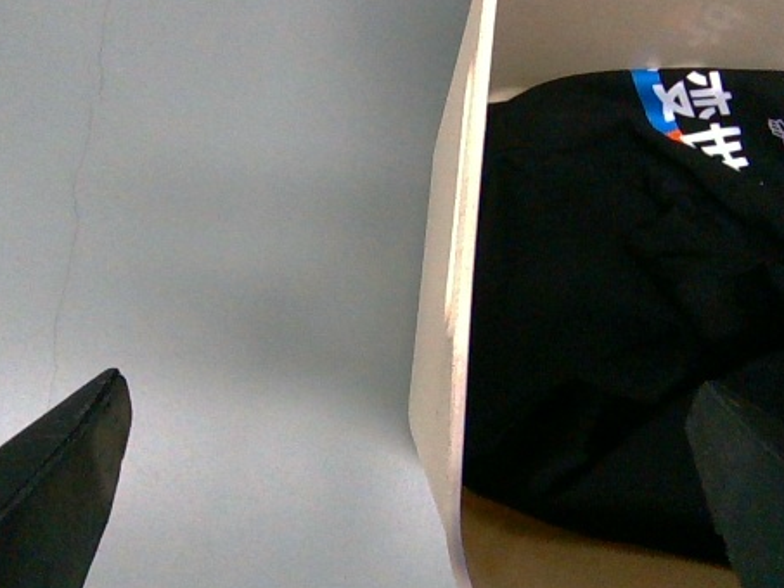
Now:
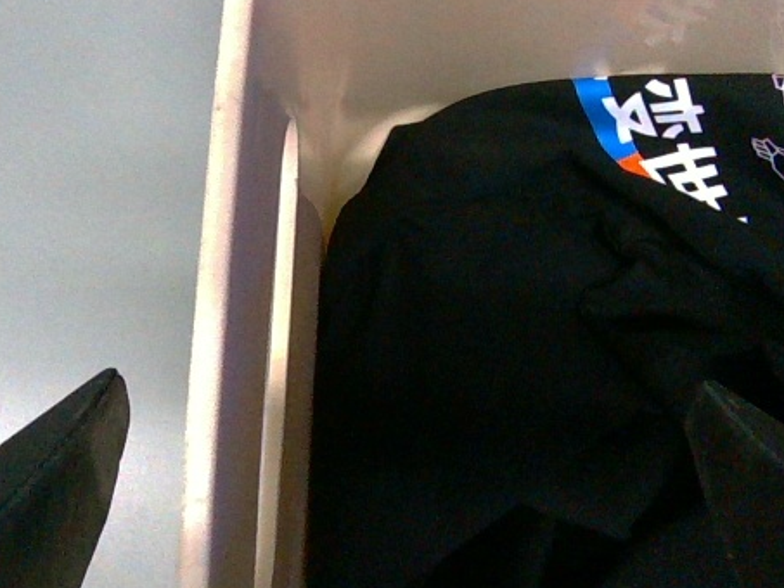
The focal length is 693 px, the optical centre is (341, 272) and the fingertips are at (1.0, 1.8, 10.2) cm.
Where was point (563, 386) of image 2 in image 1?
[612, 296]
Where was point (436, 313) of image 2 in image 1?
[523, 234]
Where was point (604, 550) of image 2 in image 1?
[639, 410]
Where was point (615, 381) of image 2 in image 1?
[651, 296]
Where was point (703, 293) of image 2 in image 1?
[725, 233]
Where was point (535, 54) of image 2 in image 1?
[602, 50]
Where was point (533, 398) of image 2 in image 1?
[590, 303]
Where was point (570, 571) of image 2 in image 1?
[613, 426]
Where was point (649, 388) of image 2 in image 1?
[678, 303]
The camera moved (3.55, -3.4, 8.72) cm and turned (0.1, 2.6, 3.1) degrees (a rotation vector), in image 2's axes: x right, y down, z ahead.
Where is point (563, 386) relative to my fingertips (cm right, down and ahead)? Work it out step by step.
Match in image 1: (612, 296)
Lens distortion: small
Corrected for the turn = (612, 296) rotated by (-0.1, -2.6, -3.1) degrees = (577, 283)
Parallax in y = 283 - 386 = -103 px
Pixels from centre = 283 - 272 = 11 px
Depth = (focal length * move down - pixels from centre * move ahead) / parallax = (693 * (-3.4) - 11 * 8.72) / (-103) = (-2356.2 - 95.92) / (-103) = -2452.12 / (-103) = 23.8 cm
Right of the camera = (x - centre x) * depth / focal length = (563 - 341) * 23.8 / 693 = 7.6 cm
Down from the camera = (y - centre y) * depth / focal length = (386 - 272) * 23.8 / 693 = 3.9 cm
Offset = (right, down, depth) - fingertips = (7.6, 3.9, 23.8) - (1.0, 1.8, 10.2) = (6.6, 2.1, 13.6) cm
If I closed now, would that point be between the fingertips? no
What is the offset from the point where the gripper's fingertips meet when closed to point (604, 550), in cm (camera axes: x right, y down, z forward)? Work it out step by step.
Match in image 1: (639, 410)
Lens distortion: small
Corrected for the turn = (639, 410) rotated by (-0.1, -2.6, -3.1) degrees = (609, 394)
Parallax in y = 394 - 550 = -156 px
Pixels from centre = 394 - 272 = 122 px
Depth = (focal length * move down - pixels from centre * move ahead) / parallax = (693 * (-3.4) - 122 * 8.72) / (-156) = (-2356.2 - 1063.84) / (-156) = -3420.04 / (-156) = 21.9 cm
Right of the camera = (x - centre x) * depth / focal length = (604 - 341) * 21.9 / 693 = 8.3 cm
Down from the camera = (y - centre y) * depth / focal length = (550 - 272) * 21.9 / 693 = 8.8 cm
Offset = (right, down, depth) - fingertips = (8.3, 8.8, 21.9) - (1.0, 1.8, 10.2) = (7.3, 7.0, 11.7) cm
If I closed now, would that point be between the fingertips? no
